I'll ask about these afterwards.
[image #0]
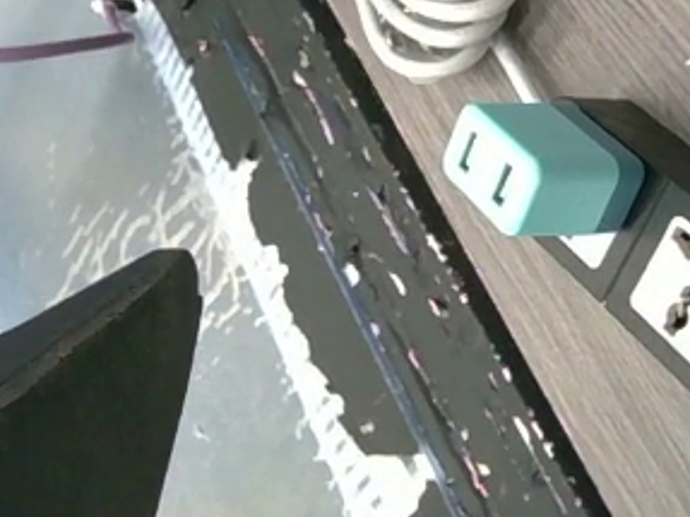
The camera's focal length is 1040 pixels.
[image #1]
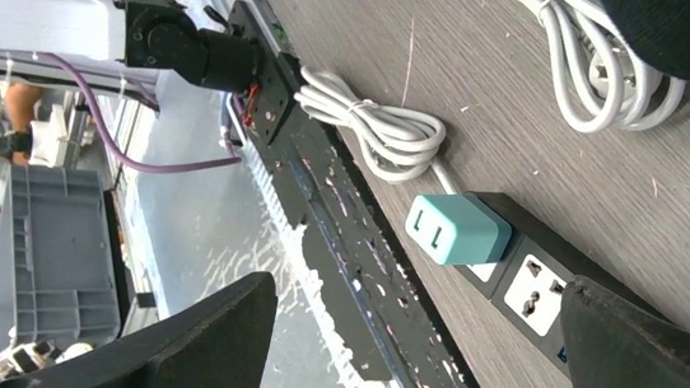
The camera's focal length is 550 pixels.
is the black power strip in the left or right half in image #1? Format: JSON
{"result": "right"}
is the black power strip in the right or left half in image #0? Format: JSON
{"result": "right"}
